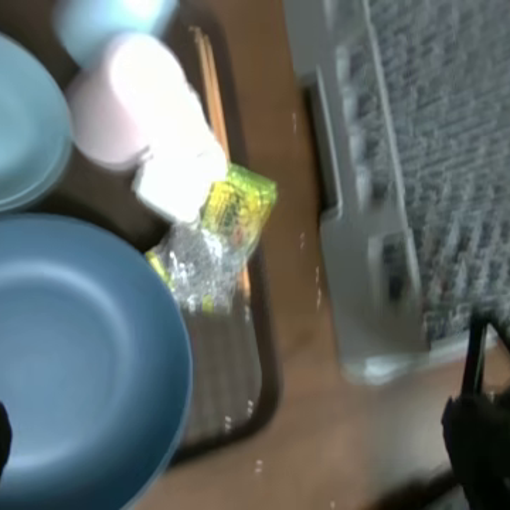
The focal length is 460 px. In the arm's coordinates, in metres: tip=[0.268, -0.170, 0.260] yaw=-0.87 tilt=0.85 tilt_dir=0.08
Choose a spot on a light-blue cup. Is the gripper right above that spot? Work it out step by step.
Light-blue cup: pixel (91, 20)
Spot straight below the gripper: (10, 370)
Error right in the image: about 0.020 m
Error up in the image: about 0.244 m
Image right, in the arm's axes = (cos(yaw), sin(yaw)) = (cos(-0.87), sin(-0.87)) = (0.645, -0.764)
Image up, in the arm's axes = (-sin(yaw), cos(yaw)) = (0.764, 0.645)
Move = error right * image right + error up * image up = 0.020 * (0.645, -0.764) + 0.244 * (0.764, 0.645) = (0.199, 0.142) m
Target = tip + move = (0.268, -0.170) + (0.199, 0.142) = (0.467, -0.028) m
Length of the move = sqrt(0.199^2 + 0.142^2) = 0.244 m
Lined up (within 0.02 m)? 0.244 >= 0.02, so no
